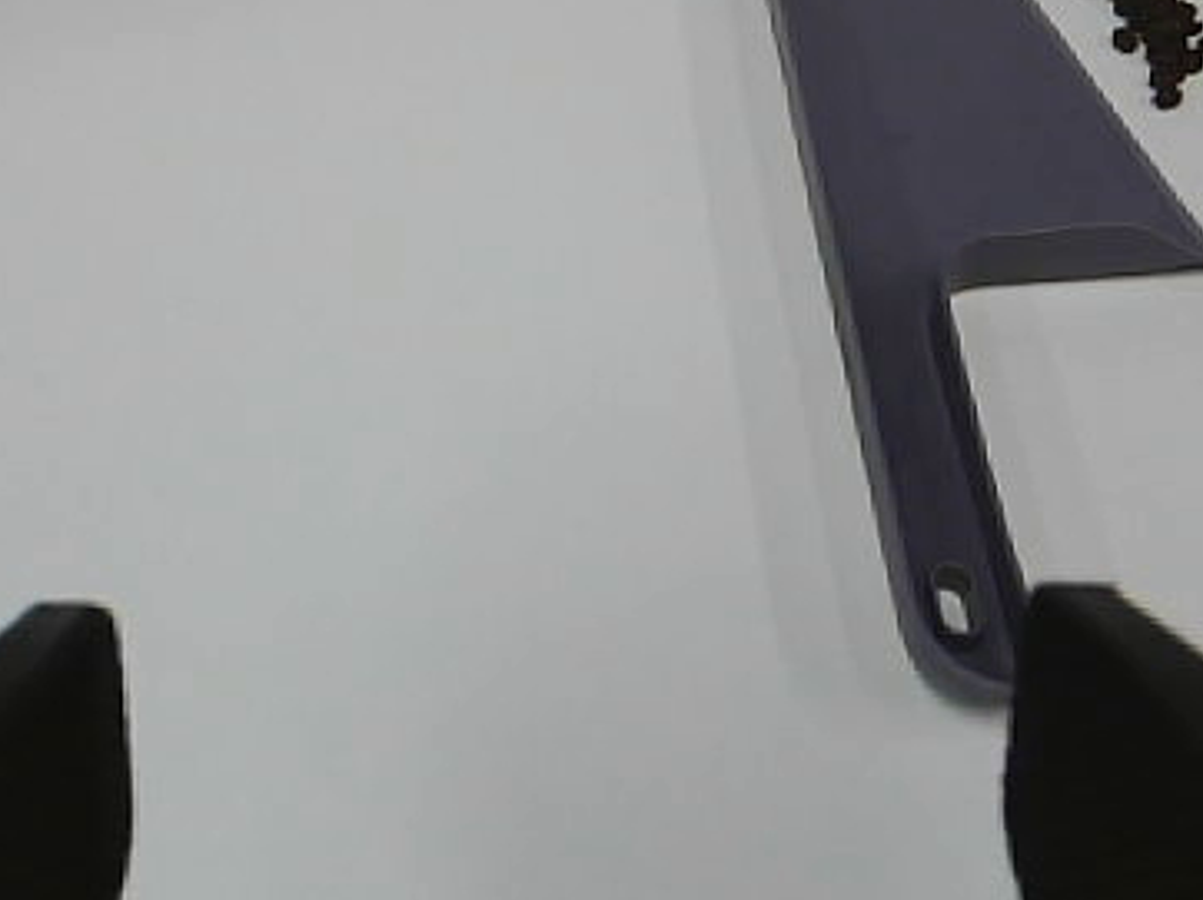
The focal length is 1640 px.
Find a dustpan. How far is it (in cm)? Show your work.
Position in the image: (965, 154)
Endpoints: (832, 297), (1196, 221)
Apparent span = sqrt((1196 - 832)^2 + (297 - 221)^2) = 372 px
Actual span ≈ 11.1 cm
Distance = focal length * actual span / apparent span = 1640 * 11.1 / 372 = 48.9 cm
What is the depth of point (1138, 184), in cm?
49.3
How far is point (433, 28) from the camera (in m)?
0.551
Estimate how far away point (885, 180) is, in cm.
49.7
